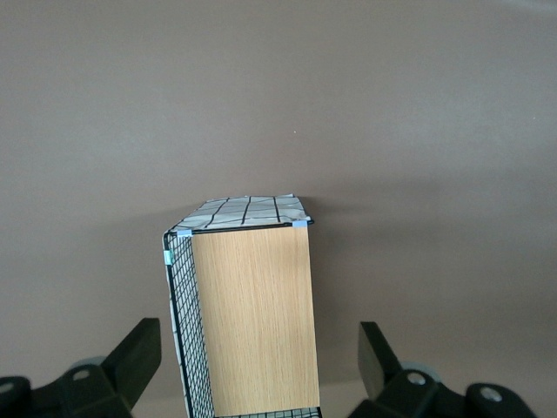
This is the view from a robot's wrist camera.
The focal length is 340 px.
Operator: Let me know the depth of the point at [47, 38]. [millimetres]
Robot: 514
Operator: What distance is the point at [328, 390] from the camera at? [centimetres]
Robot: 60.7
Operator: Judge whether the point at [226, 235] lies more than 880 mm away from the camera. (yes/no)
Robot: No.
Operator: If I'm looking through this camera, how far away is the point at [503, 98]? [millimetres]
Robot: 543
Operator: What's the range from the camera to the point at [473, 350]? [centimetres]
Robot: 60.6
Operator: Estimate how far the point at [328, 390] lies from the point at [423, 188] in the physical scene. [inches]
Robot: 15.5
